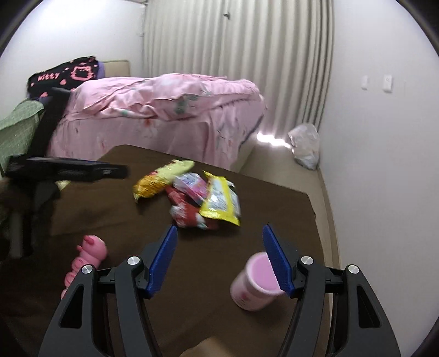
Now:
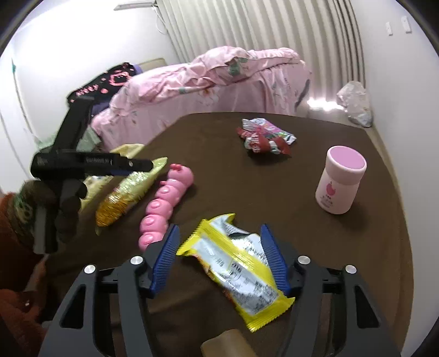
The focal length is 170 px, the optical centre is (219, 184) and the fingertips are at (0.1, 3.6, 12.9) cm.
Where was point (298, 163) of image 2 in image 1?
[222, 243]
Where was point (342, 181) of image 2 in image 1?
[255, 295]
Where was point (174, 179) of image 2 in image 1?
[87, 253]
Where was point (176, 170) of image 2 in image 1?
[88, 244]
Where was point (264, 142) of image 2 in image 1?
[190, 214]
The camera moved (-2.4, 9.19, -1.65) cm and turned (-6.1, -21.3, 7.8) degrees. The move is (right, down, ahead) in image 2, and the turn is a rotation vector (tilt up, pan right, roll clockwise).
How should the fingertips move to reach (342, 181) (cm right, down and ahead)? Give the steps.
In image 1: (255, 295)
Lens distortion: too large to triangulate
Estimated depth ≈ 14.3 cm
Right of the camera ≈ 12.7 cm
Down from the camera ≈ -0.2 cm
From the fingertips = (right, down, depth) − fingertips = (12.7, -0.2, 14.3) − (0.1, 3.6, 12.9) = (12.6, -3.8, 1.4) cm
Between the fingers? no
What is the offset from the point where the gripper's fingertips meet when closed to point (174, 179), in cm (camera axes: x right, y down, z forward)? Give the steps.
In image 1: (87, 253)
Lens distortion: too large to triangulate
Estimated depth ≈ 22.8 cm
Right of the camera ≈ -6.2 cm
Down from the camera ≈ -0.7 cm
From the fingertips = (right, down, depth) − fingertips = (-6.2, -0.7, 22.8) − (0.1, 3.6, 12.9) = (-6.3, -4.3, 9.9) cm
Between the fingers? no
